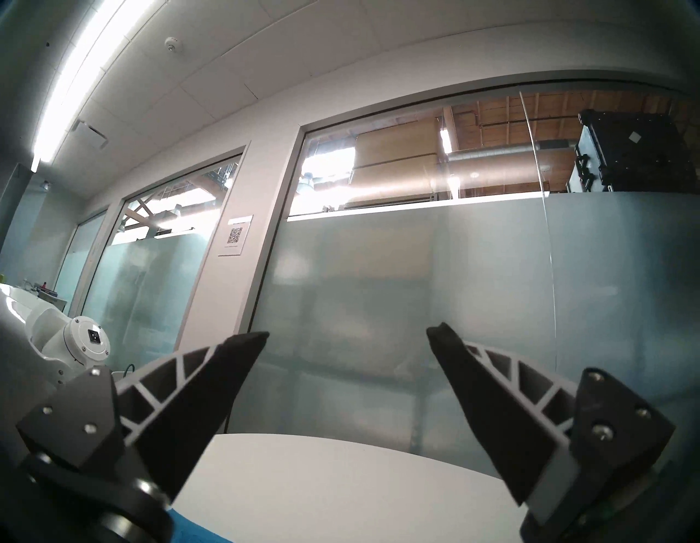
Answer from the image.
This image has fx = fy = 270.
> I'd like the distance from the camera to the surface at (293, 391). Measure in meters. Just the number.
1.174
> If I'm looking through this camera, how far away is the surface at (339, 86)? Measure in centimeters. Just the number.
177.2
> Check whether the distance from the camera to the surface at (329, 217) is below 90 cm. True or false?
false
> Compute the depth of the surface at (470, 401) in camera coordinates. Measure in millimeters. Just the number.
80
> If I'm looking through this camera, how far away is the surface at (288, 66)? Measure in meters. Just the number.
1.921
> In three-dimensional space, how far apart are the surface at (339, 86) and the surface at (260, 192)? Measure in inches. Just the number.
37.0
